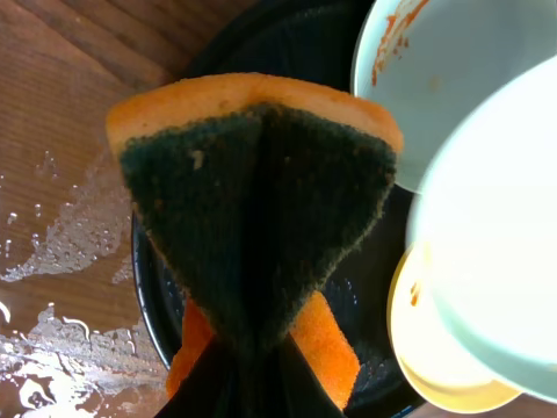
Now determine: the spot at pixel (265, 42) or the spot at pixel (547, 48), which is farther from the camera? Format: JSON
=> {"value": "spot at pixel (547, 48)"}
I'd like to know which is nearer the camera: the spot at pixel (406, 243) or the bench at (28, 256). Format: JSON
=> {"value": "bench at (28, 256)"}
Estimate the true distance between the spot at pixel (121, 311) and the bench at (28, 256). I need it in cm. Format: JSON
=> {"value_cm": 6.5}
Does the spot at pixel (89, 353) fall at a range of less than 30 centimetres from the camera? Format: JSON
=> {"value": true}
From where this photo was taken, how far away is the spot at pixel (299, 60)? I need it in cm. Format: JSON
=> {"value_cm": 26.1}
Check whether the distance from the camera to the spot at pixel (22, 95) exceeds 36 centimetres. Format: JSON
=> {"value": false}
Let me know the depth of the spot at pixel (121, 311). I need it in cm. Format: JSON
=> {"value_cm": 23.4}
